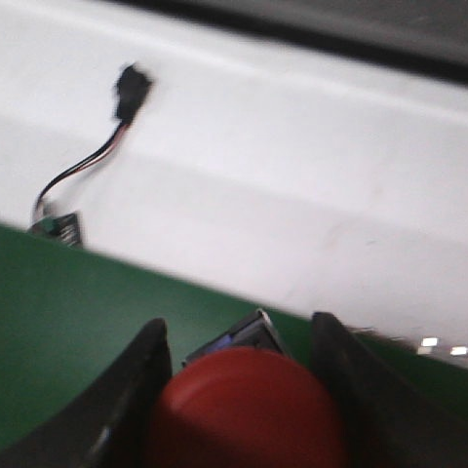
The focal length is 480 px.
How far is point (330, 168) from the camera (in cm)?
32.7
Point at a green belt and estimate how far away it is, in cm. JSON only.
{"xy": [35, 342], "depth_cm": 25.8}
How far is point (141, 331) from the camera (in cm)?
10.5
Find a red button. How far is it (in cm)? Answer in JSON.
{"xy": [249, 409], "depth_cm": 8.4}
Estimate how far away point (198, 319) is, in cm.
25.0
